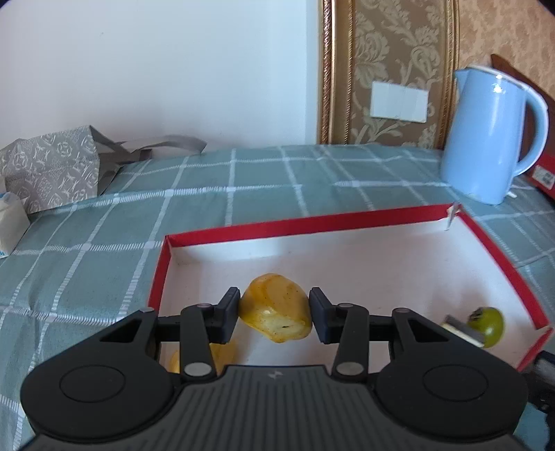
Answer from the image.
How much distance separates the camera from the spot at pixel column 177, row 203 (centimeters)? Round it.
About 33 cm.
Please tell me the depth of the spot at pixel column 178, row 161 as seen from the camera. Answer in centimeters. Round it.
I'd say 45 cm.
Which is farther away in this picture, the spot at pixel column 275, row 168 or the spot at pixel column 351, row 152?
The spot at pixel column 351, row 152 is the more distant one.
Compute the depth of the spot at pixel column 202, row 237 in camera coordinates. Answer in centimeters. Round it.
About 23 cm from the camera.
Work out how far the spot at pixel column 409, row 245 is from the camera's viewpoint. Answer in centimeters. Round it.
Roughly 25 cm from the viewpoint.
